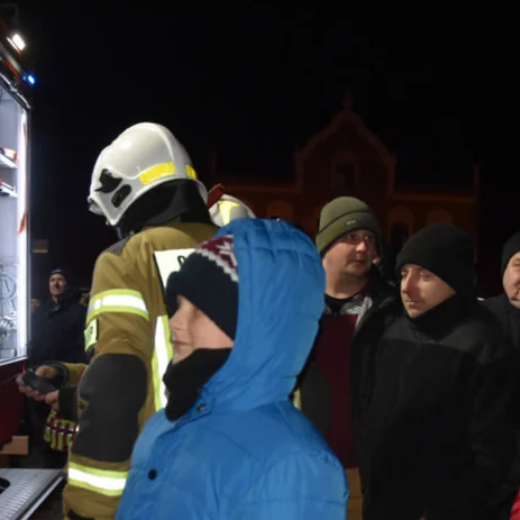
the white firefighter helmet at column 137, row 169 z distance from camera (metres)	2.8
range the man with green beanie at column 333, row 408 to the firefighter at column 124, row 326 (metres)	0.9
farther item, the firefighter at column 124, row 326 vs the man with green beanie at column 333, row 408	man with green beanie
